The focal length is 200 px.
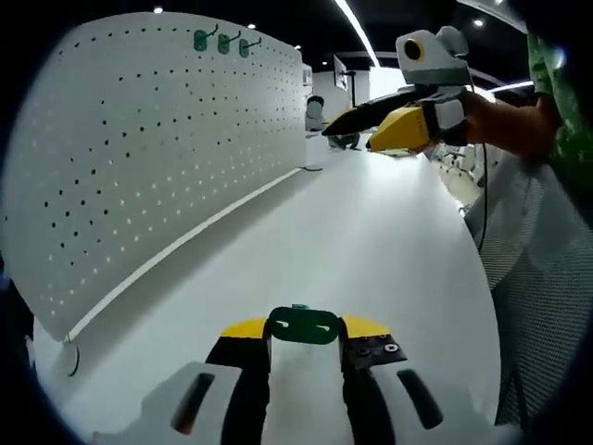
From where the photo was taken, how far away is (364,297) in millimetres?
176

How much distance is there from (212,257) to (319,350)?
178mm

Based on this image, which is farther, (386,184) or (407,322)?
(386,184)

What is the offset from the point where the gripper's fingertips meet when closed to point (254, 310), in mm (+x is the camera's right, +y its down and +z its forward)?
(-42, 28, 46)

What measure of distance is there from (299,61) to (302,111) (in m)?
0.16

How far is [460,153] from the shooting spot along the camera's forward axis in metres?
3.21

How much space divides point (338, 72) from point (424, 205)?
6.634ft

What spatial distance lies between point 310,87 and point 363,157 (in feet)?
15.66

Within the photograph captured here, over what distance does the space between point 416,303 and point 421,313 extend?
1.3 cm

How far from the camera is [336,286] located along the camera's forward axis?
0.19 meters

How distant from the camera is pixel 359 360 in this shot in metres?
0.07

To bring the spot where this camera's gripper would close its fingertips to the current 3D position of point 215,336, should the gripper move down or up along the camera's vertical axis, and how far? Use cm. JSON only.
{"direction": "down", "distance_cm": 4.7}

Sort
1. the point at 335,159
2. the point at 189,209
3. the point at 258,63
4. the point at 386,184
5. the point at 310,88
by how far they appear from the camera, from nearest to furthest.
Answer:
the point at 189,209 < the point at 258,63 < the point at 386,184 < the point at 335,159 < the point at 310,88

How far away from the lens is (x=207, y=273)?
21.2cm

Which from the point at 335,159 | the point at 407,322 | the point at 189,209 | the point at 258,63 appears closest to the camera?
the point at 407,322

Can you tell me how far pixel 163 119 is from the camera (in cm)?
18.3

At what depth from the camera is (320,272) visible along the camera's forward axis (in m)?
0.21

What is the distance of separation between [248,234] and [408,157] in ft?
2.69

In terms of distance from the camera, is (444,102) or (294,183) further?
(294,183)

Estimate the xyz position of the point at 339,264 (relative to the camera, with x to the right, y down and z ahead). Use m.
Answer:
(0.043, 0.043, 0.219)

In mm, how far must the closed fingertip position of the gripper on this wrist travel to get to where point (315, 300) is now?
59

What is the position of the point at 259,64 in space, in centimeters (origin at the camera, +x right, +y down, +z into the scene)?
(-8.7, -33.7, 29.6)

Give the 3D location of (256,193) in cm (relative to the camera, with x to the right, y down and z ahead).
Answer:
(-9.7, -7.2, 40.9)

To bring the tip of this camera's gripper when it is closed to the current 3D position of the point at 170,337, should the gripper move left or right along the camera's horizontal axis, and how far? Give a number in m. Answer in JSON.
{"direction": "left", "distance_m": 0.122}

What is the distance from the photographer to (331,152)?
0.80 metres

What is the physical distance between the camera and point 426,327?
134 mm

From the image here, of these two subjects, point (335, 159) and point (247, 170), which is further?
point (335, 159)
